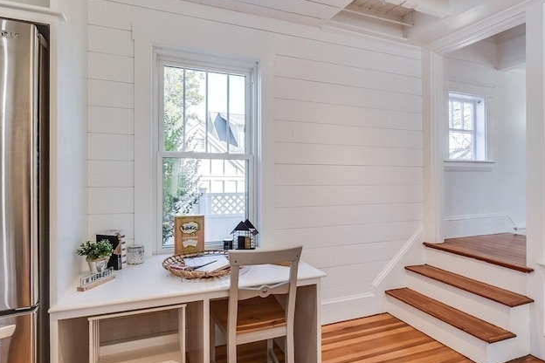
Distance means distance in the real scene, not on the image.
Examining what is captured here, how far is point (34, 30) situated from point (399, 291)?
3.15m

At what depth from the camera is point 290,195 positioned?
2.55 meters

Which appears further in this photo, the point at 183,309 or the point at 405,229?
the point at 405,229

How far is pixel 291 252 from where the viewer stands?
1646 millimetres

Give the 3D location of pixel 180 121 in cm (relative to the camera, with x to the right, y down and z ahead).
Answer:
(-68, -44, 235)

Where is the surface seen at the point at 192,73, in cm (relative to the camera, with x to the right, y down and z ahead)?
(-60, -80, 239)

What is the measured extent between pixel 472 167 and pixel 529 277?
5.14 feet

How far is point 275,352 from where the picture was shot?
2312mm

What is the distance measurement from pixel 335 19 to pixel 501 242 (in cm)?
267

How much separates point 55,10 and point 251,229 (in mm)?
1607

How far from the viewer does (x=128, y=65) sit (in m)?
2.12

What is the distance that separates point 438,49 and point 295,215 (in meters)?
2.08

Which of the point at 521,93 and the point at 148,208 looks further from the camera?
the point at 521,93

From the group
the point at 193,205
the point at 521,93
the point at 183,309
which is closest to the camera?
the point at 183,309

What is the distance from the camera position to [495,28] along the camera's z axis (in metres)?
2.55

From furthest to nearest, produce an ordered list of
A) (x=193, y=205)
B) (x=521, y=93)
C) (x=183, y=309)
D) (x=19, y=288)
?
(x=521, y=93) > (x=193, y=205) > (x=183, y=309) > (x=19, y=288)

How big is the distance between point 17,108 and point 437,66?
10.7 feet

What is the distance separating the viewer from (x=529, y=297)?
2244mm

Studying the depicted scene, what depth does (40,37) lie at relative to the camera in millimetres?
1475

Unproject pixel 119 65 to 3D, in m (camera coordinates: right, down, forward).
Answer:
(-1.00, -0.75, 2.09)

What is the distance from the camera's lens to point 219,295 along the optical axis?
166 centimetres

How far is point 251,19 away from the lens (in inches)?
96.2

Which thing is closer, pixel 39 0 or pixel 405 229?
pixel 39 0
